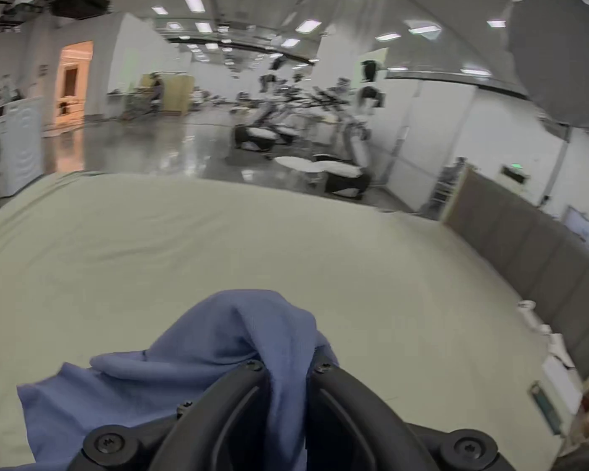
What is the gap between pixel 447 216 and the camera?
1157 millimetres

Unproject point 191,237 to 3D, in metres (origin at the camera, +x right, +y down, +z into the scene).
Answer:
(-0.234, 0.003, 0.510)

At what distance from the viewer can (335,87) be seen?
5070mm

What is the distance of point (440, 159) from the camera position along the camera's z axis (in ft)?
7.87

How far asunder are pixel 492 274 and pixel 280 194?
37.16 inches

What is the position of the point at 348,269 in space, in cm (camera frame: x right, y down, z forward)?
(13.0, 8.1, 55.4)

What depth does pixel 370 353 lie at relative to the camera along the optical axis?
0.35m

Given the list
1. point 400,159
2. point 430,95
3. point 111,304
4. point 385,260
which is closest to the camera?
point 111,304

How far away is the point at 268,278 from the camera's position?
1.504 feet

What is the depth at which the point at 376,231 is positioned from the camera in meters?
0.81

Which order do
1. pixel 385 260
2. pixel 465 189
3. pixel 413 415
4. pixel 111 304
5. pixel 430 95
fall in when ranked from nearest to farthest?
pixel 413 415, pixel 111 304, pixel 385 260, pixel 465 189, pixel 430 95

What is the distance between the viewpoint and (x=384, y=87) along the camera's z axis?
11.464ft

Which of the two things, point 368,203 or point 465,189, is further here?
point 368,203

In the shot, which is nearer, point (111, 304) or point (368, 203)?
point (111, 304)

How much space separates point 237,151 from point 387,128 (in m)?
2.44

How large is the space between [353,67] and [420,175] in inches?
157.82

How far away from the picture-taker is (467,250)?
92.1 cm

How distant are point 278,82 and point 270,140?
931 millimetres

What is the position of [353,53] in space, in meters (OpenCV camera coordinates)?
(1.407, -4.515, 4.672)

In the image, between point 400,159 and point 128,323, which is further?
point 400,159

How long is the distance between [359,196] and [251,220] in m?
2.20

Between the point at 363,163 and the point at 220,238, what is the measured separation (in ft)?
7.84

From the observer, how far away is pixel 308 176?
1443 millimetres
